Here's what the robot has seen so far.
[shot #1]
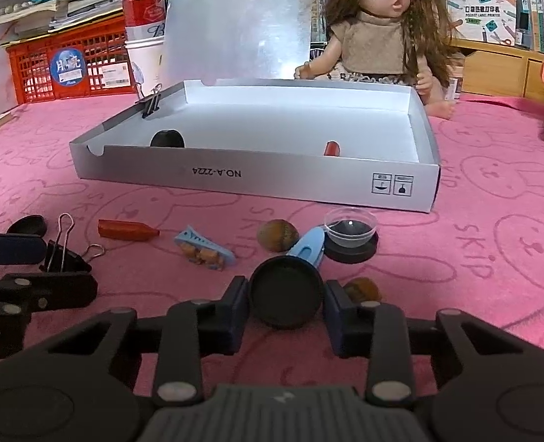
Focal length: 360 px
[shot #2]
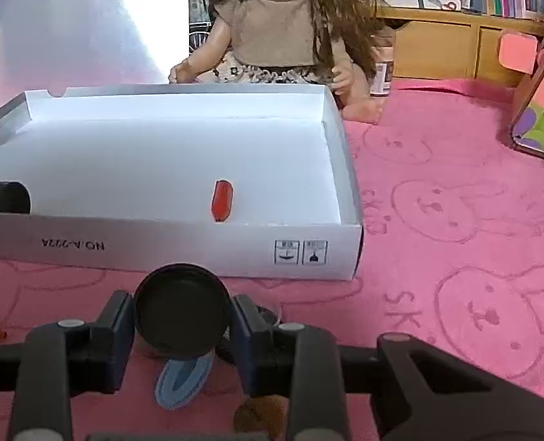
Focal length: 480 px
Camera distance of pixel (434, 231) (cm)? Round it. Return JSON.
{"estimate_cm": 30}
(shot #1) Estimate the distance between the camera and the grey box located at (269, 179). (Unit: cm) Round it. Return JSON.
{"estimate_cm": 25}
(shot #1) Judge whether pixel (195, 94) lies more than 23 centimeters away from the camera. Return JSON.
{"estimate": true}
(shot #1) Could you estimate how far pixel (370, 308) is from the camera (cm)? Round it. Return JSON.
{"estimate_cm": 10}
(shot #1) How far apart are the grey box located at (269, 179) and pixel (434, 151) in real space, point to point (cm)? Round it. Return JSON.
{"estimate_cm": 12}
